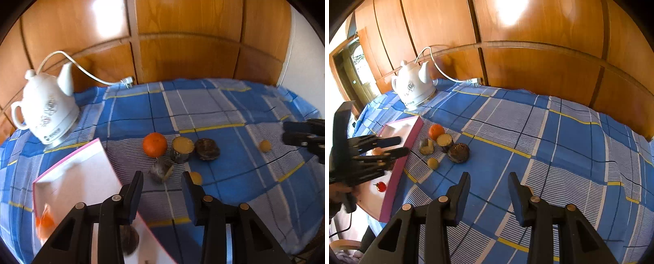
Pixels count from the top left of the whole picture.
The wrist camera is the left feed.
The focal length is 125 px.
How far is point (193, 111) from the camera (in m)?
0.273
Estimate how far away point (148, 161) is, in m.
0.199
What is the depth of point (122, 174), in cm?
18.0
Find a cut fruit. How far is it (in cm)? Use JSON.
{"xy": [160, 170], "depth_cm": 15.9}
